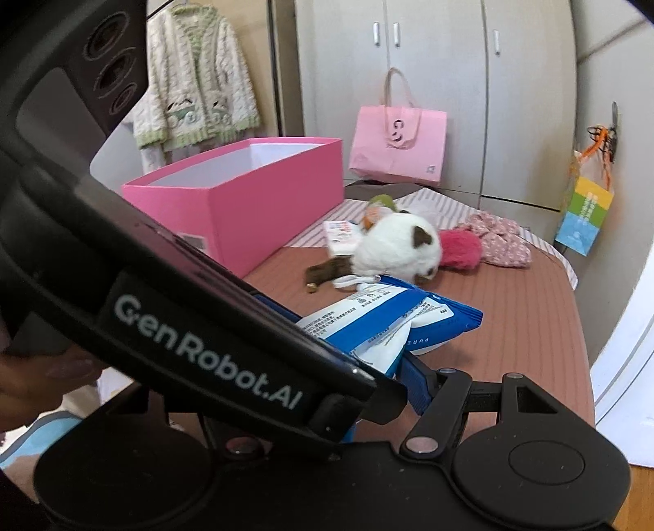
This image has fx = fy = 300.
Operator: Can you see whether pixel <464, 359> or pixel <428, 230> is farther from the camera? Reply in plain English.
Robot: Farther: pixel <428, 230>
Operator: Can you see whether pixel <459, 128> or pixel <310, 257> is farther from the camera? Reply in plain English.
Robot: Farther: pixel <459, 128>
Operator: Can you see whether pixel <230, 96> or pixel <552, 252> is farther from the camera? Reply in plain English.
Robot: Farther: pixel <230, 96>
